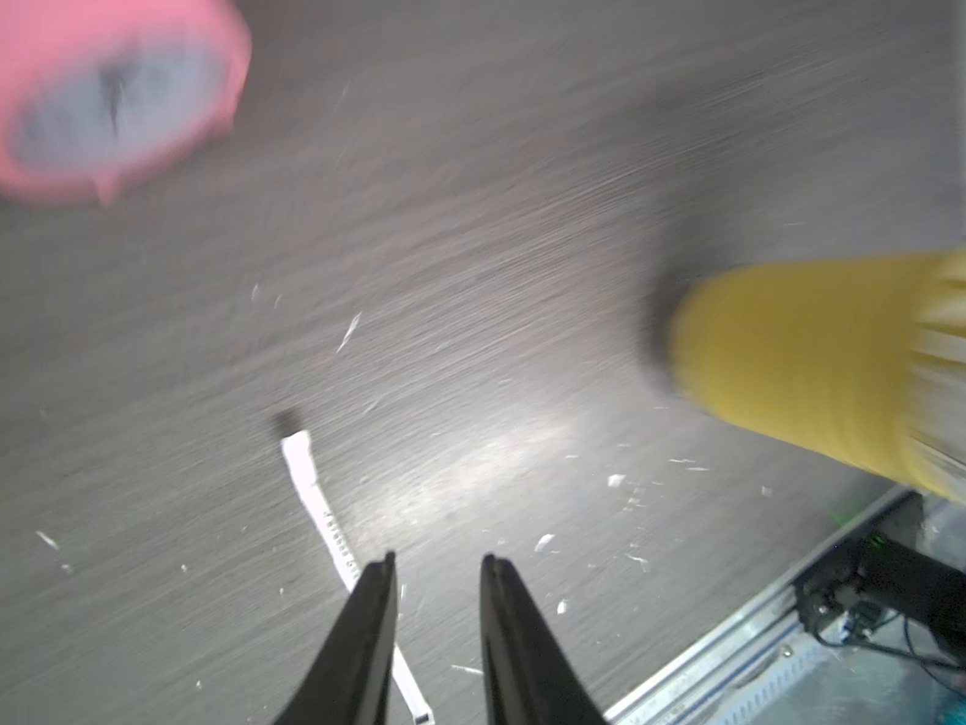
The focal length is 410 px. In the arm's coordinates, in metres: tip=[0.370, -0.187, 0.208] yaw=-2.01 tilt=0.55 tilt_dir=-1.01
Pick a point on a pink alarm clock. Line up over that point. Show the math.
Pink alarm clock: at (72, 93)
Where the gripper would land: (347, 434)
Offset right in the picture: about -0.101 m
Offset up in the picture: about 0.132 m
Picture right, in the arm's axes = (cos(yaw), sin(yaw)) = (cos(-2.01), sin(-2.01)) = (-0.425, -0.905)
Picture up, in the arm's axes = (-sin(yaw), cos(yaw)) = (0.905, -0.425)
Move = offset right * picture right + offset up * picture up = -0.101 * (-0.425, -0.905) + 0.132 * (0.905, -0.425) = (0.162, 0.035) m
Goal = tip + move = (0.370, -0.187) + (0.162, 0.035) = (0.532, -0.152) m
Distance to move = sqrt(0.162^2 + 0.035^2) = 0.166 m
Already lined up (within 0.02 m)? 0.166 >= 0.02, so no
